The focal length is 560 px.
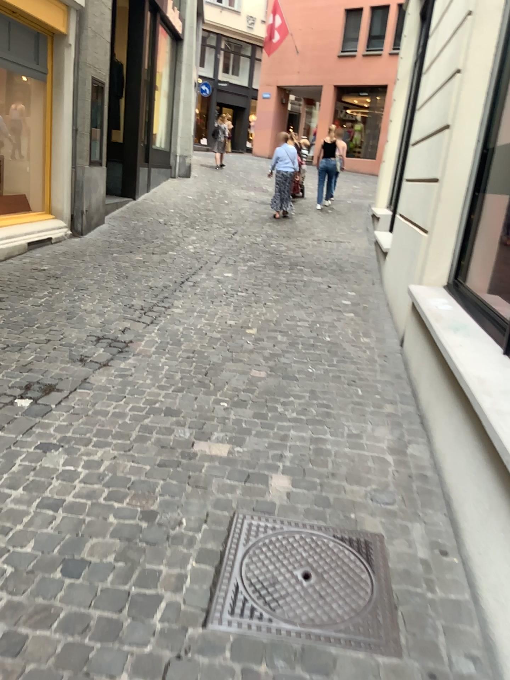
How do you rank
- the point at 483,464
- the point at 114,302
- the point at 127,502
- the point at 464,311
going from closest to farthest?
1. the point at 483,464
2. the point at 127,502
3. the point at 464,311
4. the point at 114,302

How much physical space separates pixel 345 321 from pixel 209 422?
2267mm

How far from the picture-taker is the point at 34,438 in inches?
106

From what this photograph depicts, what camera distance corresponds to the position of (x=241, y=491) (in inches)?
94.4

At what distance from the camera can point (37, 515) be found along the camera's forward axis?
2139 millimetres

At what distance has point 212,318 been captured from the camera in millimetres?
4727

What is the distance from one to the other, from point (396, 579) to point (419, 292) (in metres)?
2.31

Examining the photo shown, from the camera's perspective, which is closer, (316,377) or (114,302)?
(316,377)

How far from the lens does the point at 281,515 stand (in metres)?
2.28

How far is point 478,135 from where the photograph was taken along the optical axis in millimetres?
3957

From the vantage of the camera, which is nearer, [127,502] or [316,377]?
[127,502]

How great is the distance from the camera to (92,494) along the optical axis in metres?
2.29

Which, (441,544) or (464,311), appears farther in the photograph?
(464,311)

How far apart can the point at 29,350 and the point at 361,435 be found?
2.25 m

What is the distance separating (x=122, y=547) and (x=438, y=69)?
4114mm

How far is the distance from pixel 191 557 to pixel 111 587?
291 millimetres

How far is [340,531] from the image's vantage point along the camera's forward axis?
2.22m

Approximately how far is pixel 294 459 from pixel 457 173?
99.8 inches

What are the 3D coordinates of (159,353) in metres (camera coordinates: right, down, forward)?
(-0.65, 0.14, 3.90)

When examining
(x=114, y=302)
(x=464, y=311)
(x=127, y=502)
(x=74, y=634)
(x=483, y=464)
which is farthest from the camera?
(x=114, y=302)

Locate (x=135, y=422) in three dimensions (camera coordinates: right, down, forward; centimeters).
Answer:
(-61, 47, 293)

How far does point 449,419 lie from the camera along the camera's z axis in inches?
98.7

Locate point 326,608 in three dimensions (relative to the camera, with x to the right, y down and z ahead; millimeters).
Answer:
(233, 885, 1813)
